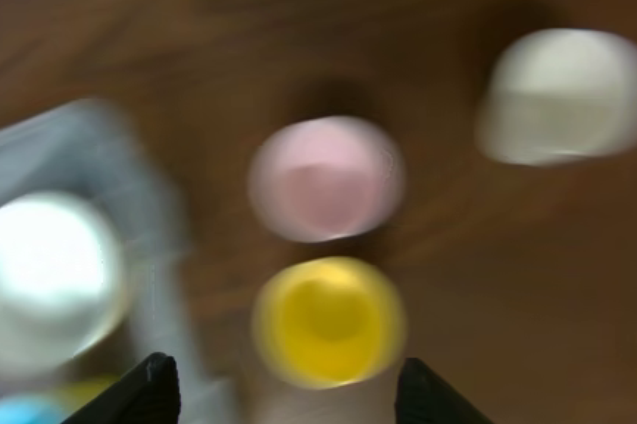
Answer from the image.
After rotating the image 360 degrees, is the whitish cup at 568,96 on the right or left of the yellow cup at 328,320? right
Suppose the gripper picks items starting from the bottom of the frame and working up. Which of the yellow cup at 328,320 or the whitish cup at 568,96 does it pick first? the yellow cup
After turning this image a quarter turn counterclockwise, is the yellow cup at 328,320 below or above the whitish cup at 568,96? below
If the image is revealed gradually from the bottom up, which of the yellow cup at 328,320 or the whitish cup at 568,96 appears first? the yellow cup
